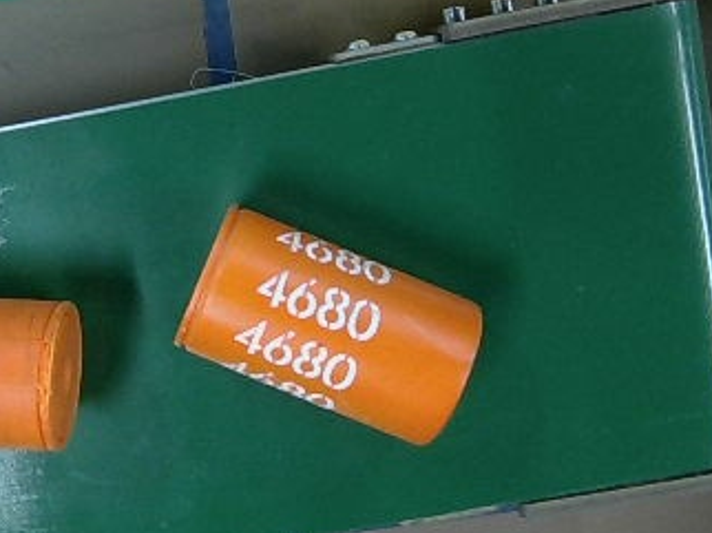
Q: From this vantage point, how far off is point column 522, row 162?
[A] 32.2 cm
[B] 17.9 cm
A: A
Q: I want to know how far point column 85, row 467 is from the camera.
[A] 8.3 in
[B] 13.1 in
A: B
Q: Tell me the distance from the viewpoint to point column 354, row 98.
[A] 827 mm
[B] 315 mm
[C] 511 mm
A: B
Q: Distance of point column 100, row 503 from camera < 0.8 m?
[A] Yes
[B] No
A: A
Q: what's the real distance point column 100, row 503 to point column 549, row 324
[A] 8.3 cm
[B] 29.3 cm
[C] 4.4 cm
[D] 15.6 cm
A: D
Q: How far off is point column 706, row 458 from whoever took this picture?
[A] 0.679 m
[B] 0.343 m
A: B
